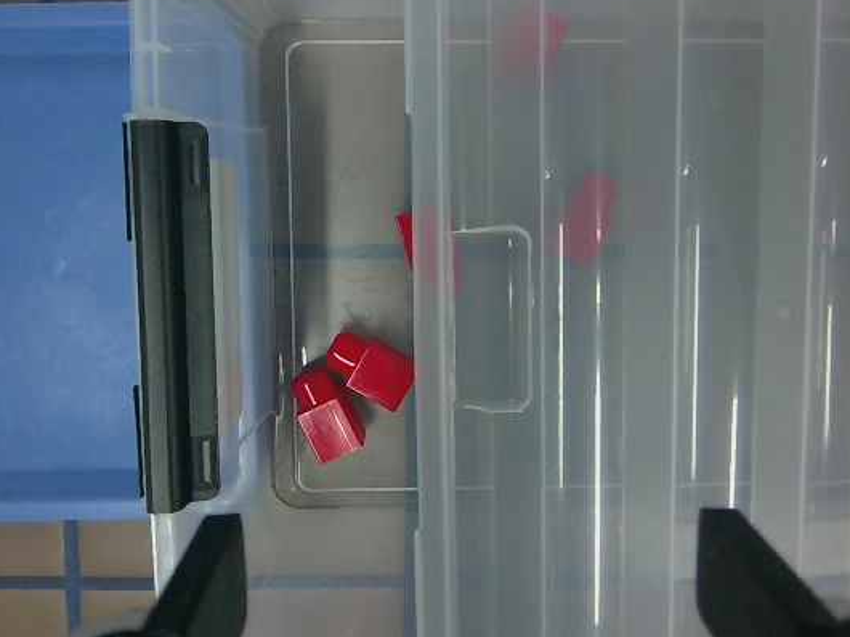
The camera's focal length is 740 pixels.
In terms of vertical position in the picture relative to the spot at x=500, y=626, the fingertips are further up.
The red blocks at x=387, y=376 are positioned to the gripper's left.
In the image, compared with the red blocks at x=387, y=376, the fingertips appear lower.
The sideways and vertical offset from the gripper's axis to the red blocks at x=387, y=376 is 0.03 metres left and 0.05 metres down.
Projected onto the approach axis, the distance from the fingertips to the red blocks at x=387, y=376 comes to 0.31 metres.
